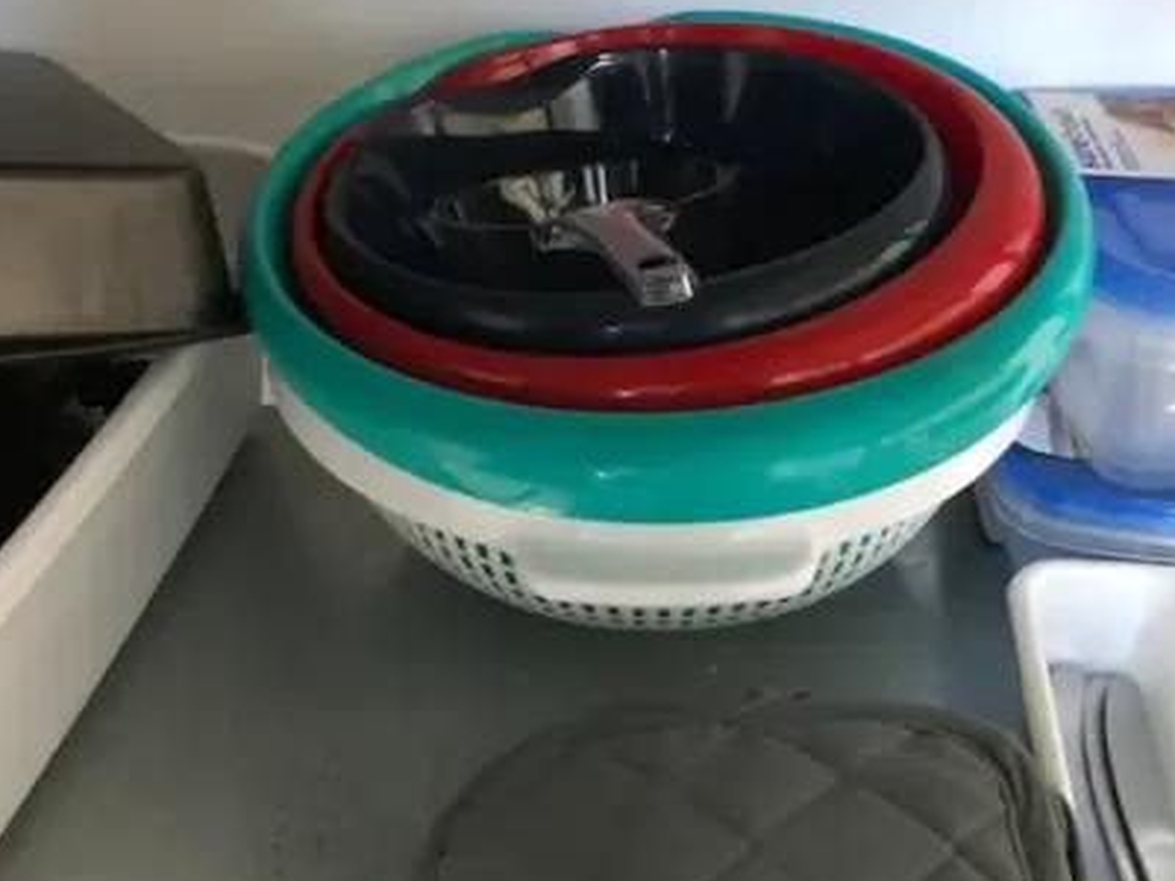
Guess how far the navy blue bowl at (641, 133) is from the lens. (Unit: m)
1.010 meters.
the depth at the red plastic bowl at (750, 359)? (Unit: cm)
The camera is 85.1 centimeters from the red plastic bowl at (750, 359).
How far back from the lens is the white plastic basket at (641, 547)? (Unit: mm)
Its depth is about 867 millimeters.
